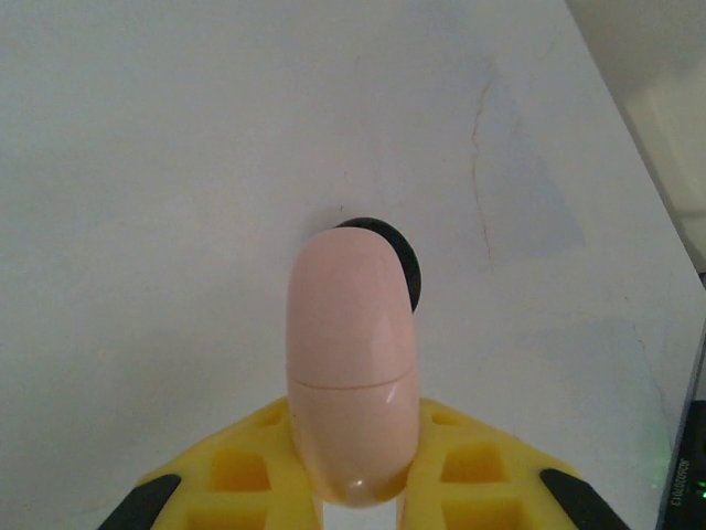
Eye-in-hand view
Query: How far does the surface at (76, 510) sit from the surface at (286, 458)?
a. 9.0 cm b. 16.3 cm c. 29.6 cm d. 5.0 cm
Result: a
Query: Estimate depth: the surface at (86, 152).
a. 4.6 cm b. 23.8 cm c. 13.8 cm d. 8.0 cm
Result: c
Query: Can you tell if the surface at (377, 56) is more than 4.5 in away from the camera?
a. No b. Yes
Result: b
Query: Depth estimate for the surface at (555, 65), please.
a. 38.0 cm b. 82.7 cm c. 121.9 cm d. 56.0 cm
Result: a
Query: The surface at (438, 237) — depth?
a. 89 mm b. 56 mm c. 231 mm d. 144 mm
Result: c
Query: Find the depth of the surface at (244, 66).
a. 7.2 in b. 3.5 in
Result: a
